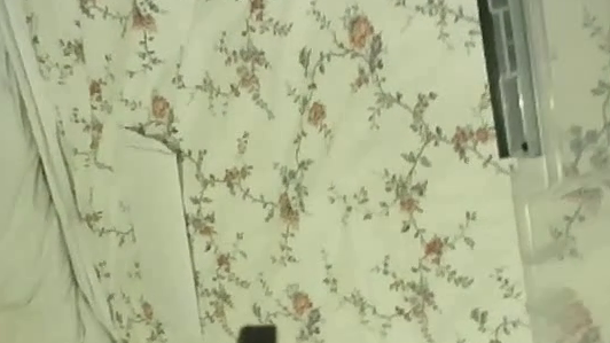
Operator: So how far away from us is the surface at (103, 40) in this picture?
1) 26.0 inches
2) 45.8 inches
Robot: 2
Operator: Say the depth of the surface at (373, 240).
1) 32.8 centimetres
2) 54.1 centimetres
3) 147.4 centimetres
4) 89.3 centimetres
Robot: 4
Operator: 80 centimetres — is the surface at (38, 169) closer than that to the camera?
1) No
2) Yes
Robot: 1
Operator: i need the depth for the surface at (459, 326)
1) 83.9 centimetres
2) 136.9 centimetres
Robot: 1
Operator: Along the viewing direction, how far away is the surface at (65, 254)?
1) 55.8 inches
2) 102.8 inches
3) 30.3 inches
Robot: 1
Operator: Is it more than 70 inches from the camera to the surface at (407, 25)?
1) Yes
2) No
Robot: 2
